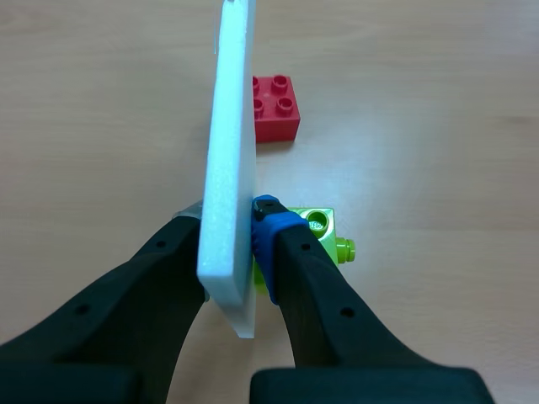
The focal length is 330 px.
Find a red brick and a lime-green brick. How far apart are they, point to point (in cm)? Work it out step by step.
Red brick: pixel (275, 108), depth ≈ 17.9 cm
Lime-green brick: pixel (324, 231), depth ≈ 12.7 cm
Offset across the image ≈ 6.5 cm
Depth offset = 17.9 - 12.7 = 5.2 cm
Distance = sqrt(offset across the image^2 + depth offset^2) = sqrt(6.5^2 + 5.2^2) = 8.3 cm
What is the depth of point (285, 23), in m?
0.248
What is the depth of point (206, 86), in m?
0.216
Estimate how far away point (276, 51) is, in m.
0.235
